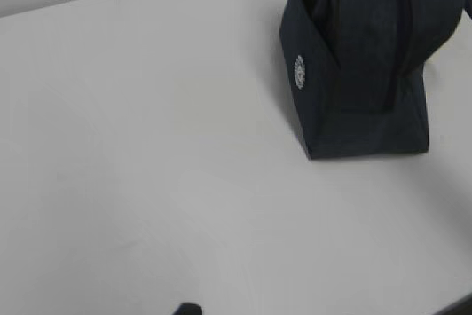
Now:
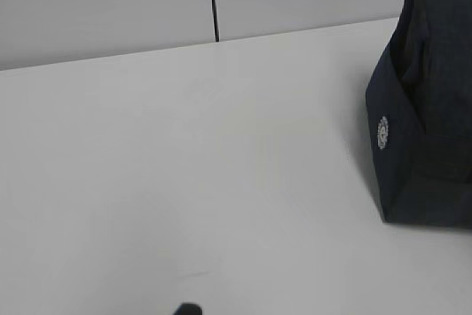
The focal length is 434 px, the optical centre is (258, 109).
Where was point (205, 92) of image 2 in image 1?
[108, 51]
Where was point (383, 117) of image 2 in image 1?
[299, 56]
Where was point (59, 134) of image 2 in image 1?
out of view
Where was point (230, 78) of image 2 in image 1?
[134, 32]
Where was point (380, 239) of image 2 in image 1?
[307, 177]
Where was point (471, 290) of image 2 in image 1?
[394, 211]
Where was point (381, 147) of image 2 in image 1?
[300, 87]
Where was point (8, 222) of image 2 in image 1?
out of view
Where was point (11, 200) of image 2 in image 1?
out of view
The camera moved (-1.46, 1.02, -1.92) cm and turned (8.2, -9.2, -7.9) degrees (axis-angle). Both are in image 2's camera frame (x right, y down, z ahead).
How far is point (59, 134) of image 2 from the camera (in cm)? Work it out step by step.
Same point in image 1: out of view, so can't triangulate
Estimated depth ≈ 46.4 cm
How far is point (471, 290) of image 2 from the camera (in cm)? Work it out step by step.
Same point in image 1: (394, 211)
Lens distortion: small
Corrected for the turn = (394, 211) rotated by (-8.2, 9.2, 7.9) degrees = (462, 314)
Disparity in y = 314 - 290 = 24 px
Pixels from centre = 314 - 109 = 205 px
Depth = (focal length · move down - pixels from centre · move ahead) / disparity = (434 · 1.02 - 205 · (-1.92)) / 24 = (442.68 - (-393.6)) / 24 = 836.28 / 24 = 34.8 cm
